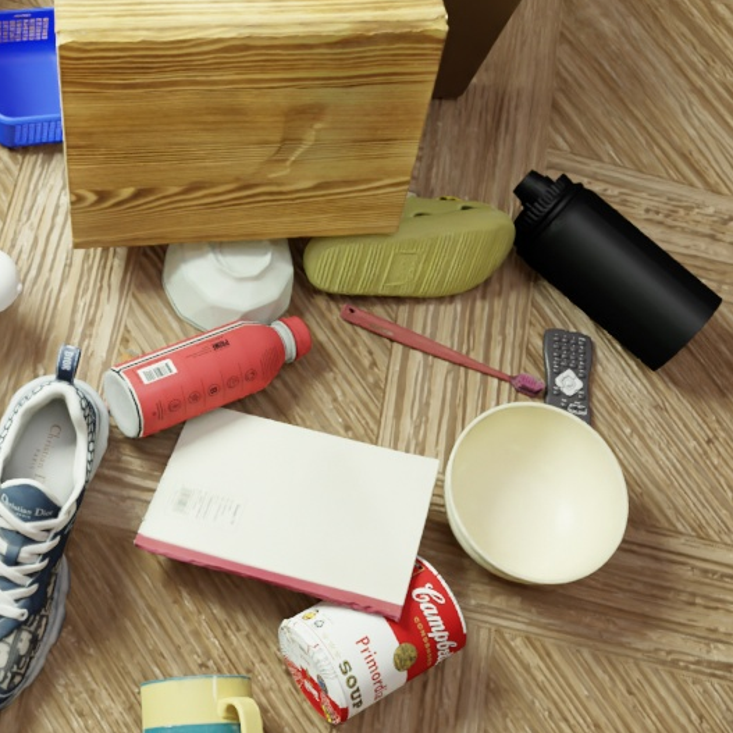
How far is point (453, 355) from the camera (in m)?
1.111
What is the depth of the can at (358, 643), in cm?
97.9
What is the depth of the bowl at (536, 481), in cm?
104.7
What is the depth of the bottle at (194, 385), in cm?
104.7
